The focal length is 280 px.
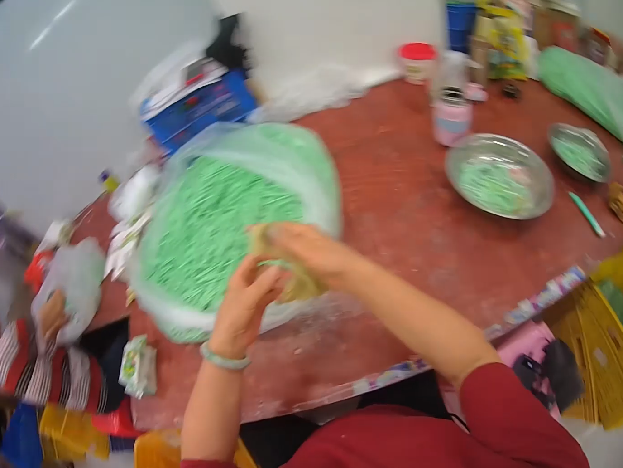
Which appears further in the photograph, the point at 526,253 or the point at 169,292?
the point at 169,292

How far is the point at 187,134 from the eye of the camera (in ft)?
2.623

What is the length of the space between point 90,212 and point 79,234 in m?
0.166

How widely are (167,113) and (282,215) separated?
0.534m

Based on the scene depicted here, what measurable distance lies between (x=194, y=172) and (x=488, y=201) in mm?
733

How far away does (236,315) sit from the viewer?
0.321m

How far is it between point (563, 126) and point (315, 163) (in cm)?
72.6

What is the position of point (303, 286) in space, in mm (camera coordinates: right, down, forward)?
(-11, 69, 364)

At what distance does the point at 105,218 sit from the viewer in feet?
4.321

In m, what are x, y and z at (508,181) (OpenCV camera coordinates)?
(0.448, -0.127, 0.512)

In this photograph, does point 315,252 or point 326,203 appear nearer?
point 315,252

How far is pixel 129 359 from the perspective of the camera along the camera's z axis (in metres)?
0.521

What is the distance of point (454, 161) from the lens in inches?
20.52

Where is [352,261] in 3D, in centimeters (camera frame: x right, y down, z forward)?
(4.9, 3.3, 33.0)

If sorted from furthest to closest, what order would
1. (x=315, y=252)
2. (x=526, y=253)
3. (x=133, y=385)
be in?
(x=133, y=385) > (x=526, y=253) > (x=315, y=252)

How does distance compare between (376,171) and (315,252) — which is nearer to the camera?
(315,252)

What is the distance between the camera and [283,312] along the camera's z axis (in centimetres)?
48.4

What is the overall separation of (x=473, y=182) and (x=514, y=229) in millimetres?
139

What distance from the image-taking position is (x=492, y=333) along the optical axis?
0.385m

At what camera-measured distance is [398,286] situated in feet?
1.076

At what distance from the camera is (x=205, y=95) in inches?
27.92

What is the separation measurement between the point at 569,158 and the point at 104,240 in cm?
208.7

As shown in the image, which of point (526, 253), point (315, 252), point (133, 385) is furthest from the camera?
point (133, 385)
